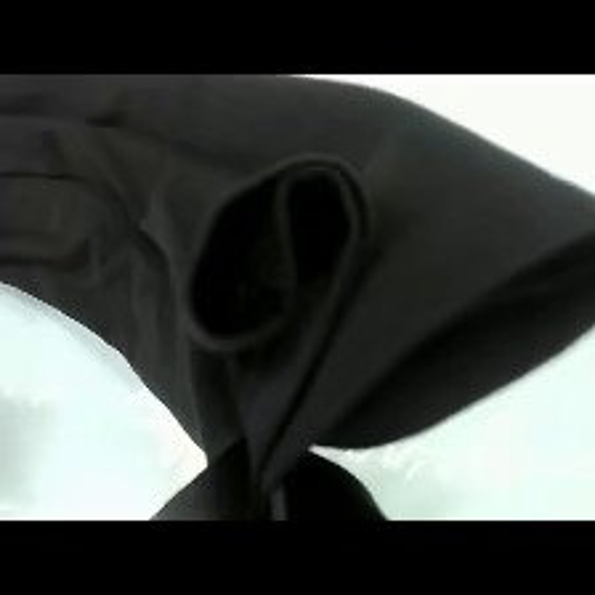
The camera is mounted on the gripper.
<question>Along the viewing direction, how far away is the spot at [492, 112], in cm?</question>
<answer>30.1 centimeters</answer>
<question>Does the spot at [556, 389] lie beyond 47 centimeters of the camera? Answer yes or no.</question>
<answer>No</answer>
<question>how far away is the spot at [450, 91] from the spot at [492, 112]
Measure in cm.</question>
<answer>2.4 centimeters</answer>
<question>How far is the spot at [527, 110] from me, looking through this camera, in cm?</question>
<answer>29.3 centimeters</answer>
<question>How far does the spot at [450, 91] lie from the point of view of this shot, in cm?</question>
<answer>30.7 centimeters</answer>
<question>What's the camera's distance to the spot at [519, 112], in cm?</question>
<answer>29.6 centimeters</answer>
